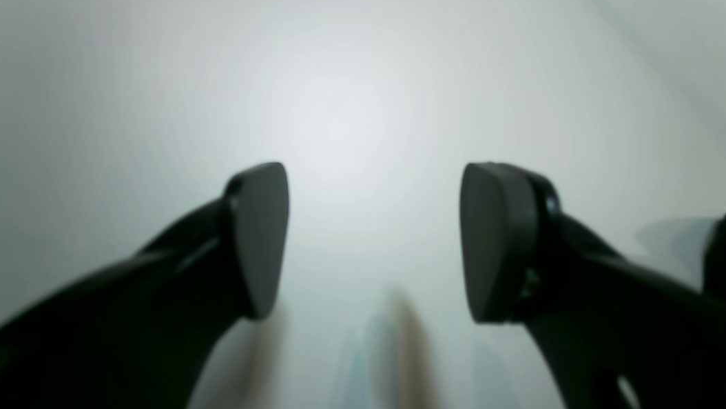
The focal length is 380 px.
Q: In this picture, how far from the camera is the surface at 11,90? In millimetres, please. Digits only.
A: 190
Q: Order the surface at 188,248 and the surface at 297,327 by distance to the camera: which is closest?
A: surface at 188,248
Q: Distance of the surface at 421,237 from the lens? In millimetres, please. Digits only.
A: 191
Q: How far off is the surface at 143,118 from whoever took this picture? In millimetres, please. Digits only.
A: 193
